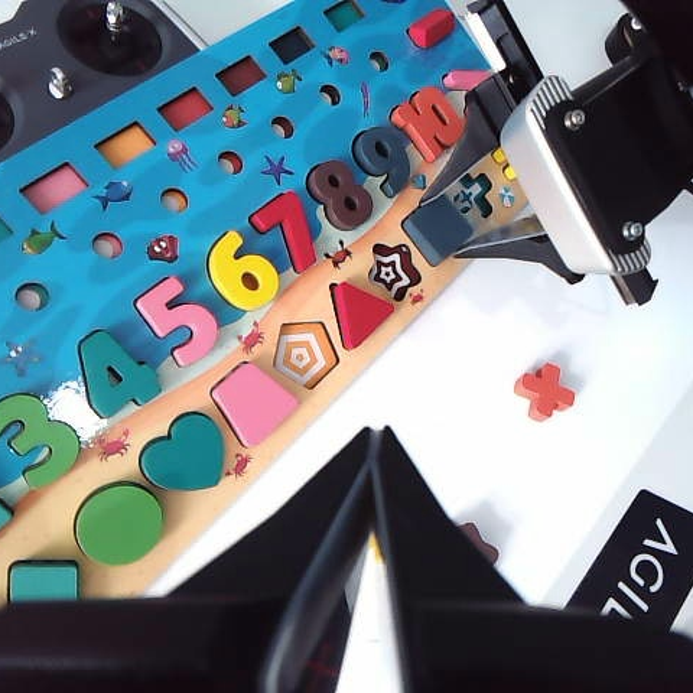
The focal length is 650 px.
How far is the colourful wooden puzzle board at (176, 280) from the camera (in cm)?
30.7
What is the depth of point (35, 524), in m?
0.271
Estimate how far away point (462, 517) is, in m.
0.349
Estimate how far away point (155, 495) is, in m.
0.292
